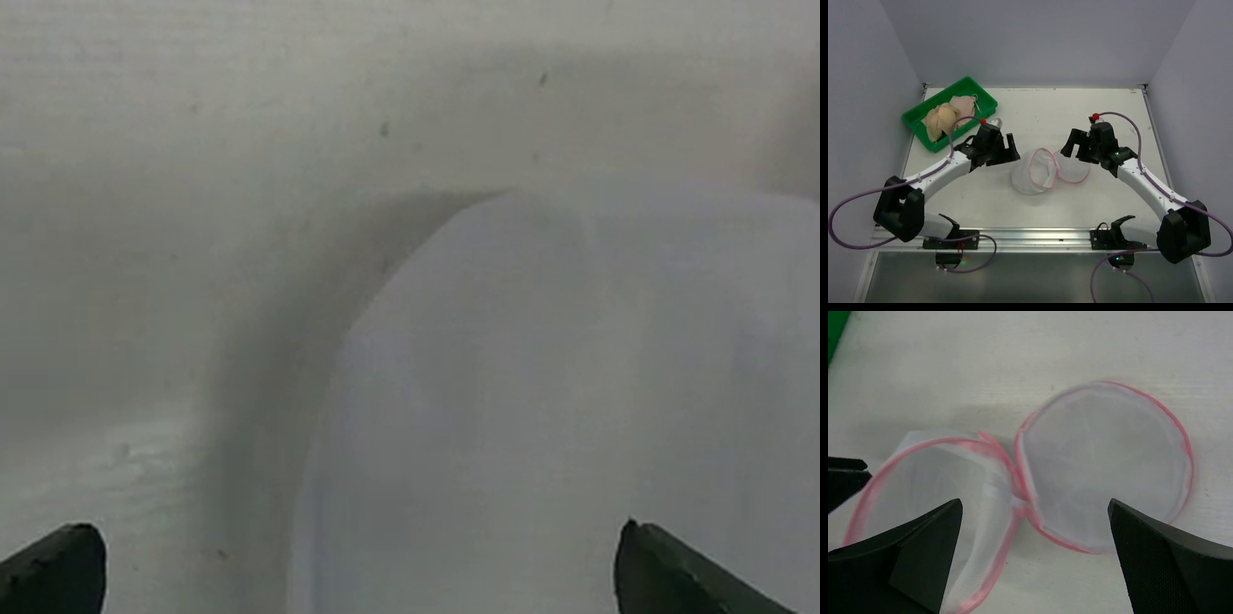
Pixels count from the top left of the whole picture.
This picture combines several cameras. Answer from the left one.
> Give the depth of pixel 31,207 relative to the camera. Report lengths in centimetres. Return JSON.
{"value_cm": 20.2}
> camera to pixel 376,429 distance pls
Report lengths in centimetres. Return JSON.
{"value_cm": 22.6}
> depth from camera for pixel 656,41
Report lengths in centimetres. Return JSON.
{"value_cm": 26.1}
